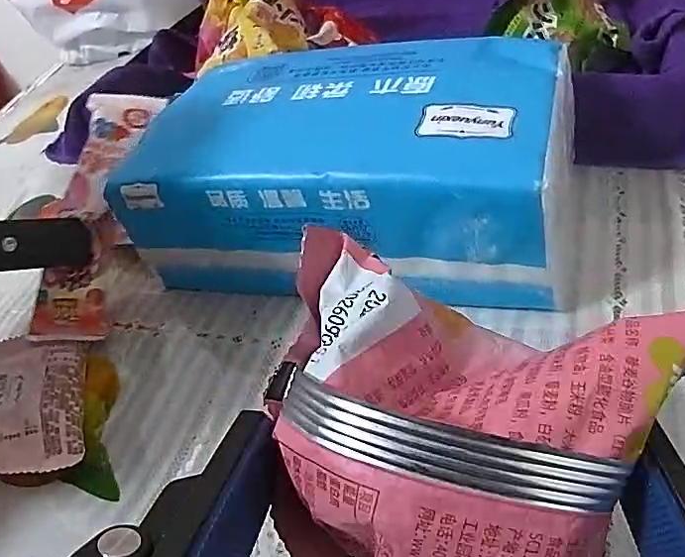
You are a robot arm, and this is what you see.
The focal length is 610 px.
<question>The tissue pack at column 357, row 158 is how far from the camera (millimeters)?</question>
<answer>169 mm.</answer>
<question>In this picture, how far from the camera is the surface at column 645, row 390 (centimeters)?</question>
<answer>8.5 cm.</answer>
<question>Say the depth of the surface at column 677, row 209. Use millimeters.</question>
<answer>198 mm.</answer>
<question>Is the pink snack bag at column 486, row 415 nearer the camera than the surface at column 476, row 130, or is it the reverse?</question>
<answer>The pink snack bag at column 486, row 415.</answer>
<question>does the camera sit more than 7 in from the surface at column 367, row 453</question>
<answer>No.</answer>
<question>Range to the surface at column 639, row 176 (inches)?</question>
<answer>8.5 in.</answer>
